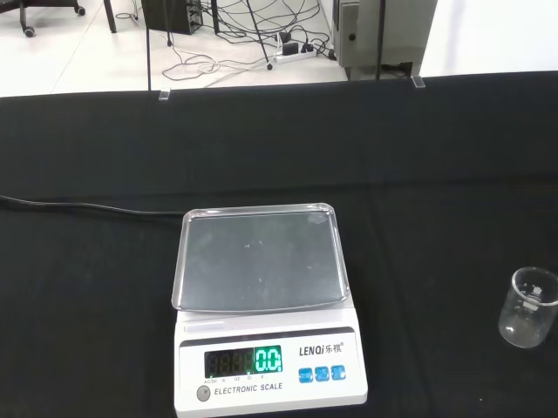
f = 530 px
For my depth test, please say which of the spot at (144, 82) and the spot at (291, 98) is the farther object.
The spot at (144, 82)

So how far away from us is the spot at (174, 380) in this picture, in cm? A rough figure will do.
Roughly 52 centimeters

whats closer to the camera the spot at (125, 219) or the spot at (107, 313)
The spot at (107, 313)

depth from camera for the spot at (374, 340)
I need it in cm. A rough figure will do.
Roughly 59 centimeters

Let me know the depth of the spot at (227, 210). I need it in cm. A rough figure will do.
Roughly 66 centimeters

